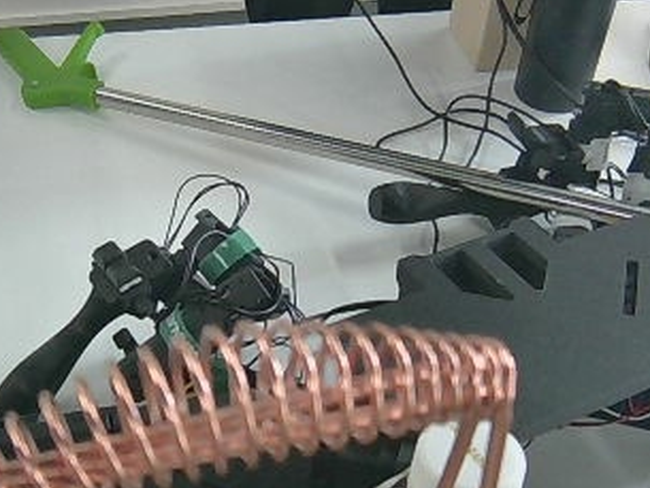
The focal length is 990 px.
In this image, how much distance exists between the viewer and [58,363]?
0.63 meters

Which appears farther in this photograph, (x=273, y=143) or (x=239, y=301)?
(x=273, y=143)

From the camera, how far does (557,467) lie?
0.67m

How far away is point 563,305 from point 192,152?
416 millimetres

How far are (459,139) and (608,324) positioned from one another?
383 millimetres

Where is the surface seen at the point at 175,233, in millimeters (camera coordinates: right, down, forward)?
(-122, -9, 808)

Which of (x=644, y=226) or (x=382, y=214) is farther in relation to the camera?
(x=382, y=214)

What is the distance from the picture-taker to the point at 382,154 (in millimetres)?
839

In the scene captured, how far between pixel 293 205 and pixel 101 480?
2.363 feet

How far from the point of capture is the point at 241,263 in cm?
66.1

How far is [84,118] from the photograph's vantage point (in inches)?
36.61

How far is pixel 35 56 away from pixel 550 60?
0.49 meters

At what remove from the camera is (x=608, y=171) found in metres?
0.84

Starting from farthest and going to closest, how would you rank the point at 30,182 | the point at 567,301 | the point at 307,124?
the point at 307,124
the point at 30,182
the point at 567,301

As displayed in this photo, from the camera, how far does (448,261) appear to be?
63.1 centimetres

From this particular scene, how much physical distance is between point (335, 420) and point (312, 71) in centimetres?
89.7

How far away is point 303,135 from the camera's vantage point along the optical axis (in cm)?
86.6

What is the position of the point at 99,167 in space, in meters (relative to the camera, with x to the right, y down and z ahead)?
(-0.200, -0.068, 0.875)

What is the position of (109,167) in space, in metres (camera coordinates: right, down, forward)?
(-0.191, -0.068, 0.876)

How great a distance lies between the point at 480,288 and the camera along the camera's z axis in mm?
620

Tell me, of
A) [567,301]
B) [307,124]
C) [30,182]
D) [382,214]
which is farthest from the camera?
[307,124]

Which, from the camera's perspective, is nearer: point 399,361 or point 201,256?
point 399,361

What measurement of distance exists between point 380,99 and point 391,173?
0.548 ft
